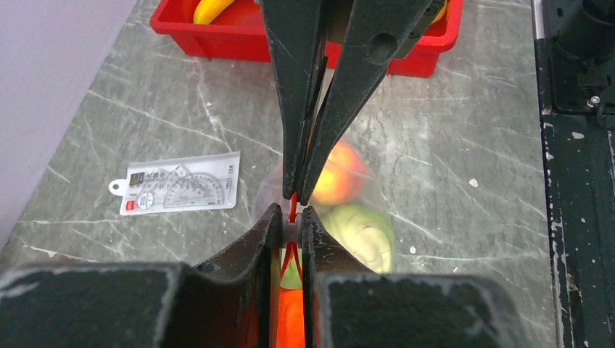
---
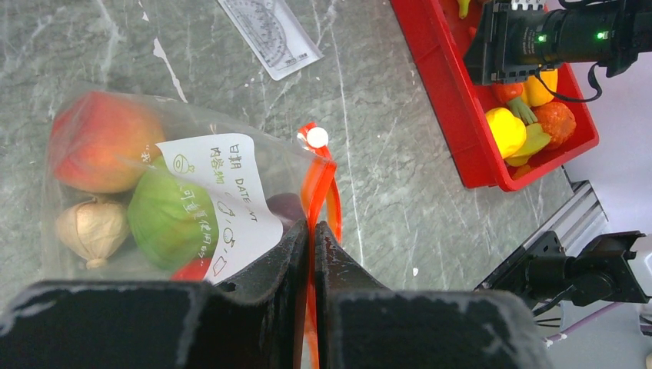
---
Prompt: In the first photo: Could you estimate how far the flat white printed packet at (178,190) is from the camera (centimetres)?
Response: 43.2

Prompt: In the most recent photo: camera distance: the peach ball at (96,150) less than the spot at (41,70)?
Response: Yes

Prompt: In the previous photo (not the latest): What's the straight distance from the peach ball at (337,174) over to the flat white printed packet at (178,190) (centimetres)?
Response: 24.5

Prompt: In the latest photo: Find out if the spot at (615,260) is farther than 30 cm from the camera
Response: Yes

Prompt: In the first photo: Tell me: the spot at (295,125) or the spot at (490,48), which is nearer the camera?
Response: spot at (295,125)

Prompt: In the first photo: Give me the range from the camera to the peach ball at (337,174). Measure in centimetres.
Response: 30.4

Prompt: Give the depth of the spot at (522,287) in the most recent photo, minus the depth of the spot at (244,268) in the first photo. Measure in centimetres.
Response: 41.4

